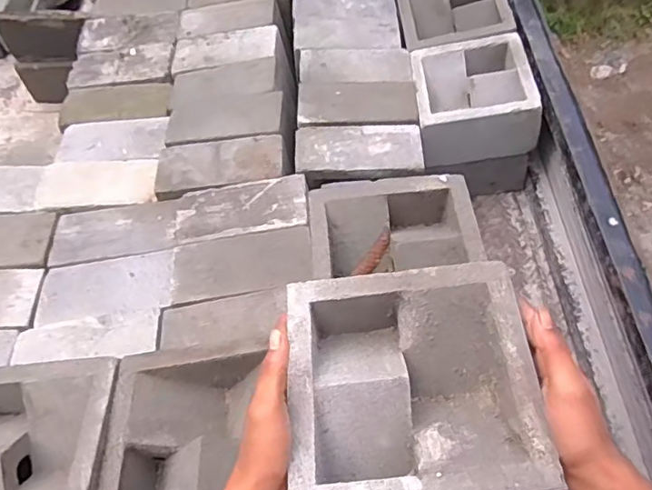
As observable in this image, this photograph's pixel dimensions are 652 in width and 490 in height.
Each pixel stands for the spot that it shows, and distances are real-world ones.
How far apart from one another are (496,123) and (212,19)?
588 mm

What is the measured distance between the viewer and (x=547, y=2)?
2.256 meters

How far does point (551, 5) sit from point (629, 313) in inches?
79.67

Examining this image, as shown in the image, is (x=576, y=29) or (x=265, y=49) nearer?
(x=265, y=49)

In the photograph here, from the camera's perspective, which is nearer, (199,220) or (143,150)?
(199,220)

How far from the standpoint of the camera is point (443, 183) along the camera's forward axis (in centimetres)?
66.5

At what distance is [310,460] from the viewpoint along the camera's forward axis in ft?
1.270

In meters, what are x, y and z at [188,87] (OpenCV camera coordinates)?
(-0.238, -0.270, 1.006)

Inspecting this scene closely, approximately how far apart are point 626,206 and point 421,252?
156.7cm

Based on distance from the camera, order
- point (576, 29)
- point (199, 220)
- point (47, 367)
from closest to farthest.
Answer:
point (47, 367) < point (199, 220) < point (576, 29)

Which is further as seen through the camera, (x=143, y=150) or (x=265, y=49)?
(x=265, y=49)

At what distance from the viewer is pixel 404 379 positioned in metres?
0.418

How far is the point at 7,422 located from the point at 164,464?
7.25 inches

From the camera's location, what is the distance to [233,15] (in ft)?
3.611

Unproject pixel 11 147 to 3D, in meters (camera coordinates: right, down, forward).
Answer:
(-0.675, -0.201, 1.246)

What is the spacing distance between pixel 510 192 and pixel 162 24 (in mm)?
750

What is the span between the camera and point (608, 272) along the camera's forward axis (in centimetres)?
67.1

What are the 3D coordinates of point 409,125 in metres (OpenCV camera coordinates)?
(0.138, -0.189, 0.887)

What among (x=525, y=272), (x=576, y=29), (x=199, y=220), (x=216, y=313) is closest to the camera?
(x=216, y=313)

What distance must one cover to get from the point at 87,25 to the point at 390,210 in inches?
32.36

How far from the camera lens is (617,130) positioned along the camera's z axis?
6.647 ft

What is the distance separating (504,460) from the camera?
36.9cm

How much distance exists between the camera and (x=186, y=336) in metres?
0.695
